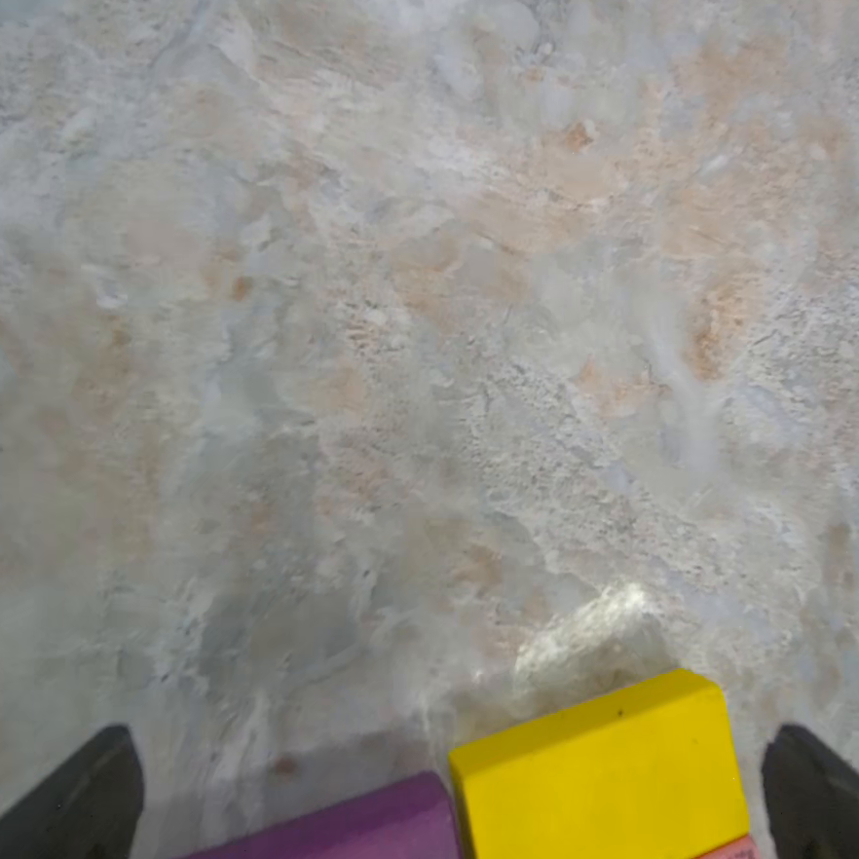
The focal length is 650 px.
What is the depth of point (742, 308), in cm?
17.7
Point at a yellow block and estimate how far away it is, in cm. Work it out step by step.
Pixel: (603, 794)
Edge pixels: (472, 849), (735, 757)
Size in the image = sqrt((735 - 472)^2 + (849 - 757)^2) = 279 px
Actual size: about 6.0 cm
Depth = focal length * actual size / size in the image = 650 * 6.0 / 279 = 14.0 cm
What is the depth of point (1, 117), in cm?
13.7
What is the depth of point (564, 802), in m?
0.131
